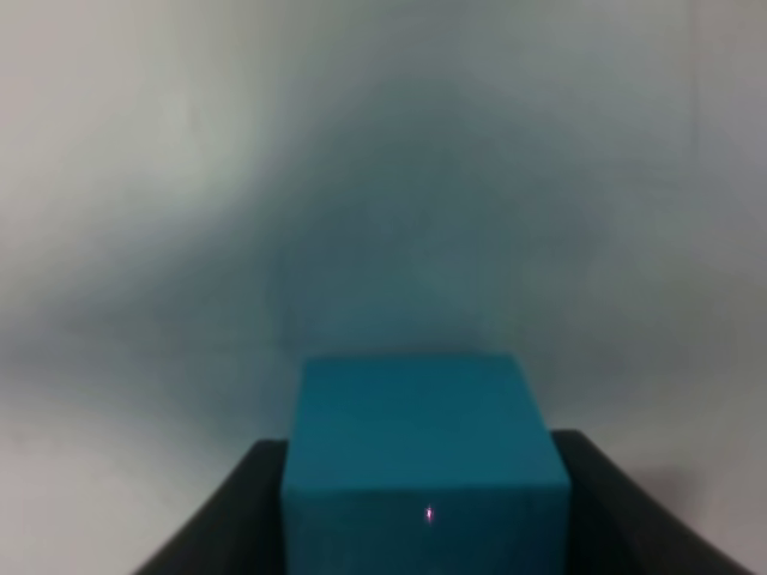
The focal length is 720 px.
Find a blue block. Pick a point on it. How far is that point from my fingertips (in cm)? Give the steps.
Where the fingertips would meet: at (409, 477), depth ≈ 12.0 cm
Blue block: at (424, 470), depth ≈ 10.4 cm
Ahead = object depth - fingertip depth = 10.4 - 12.0 = -1.6 cm
Right of the fingertips ≈ 0.2 cm
Down from the fingertips ≈ -0.5 cm
Distance = √(ahead² + right² + down²) = √((-1.6)² + 0.2² + (-0.5)²) = 1.7 cm
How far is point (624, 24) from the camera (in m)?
0.117
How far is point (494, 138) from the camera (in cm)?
12.2
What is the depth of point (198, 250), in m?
0.126
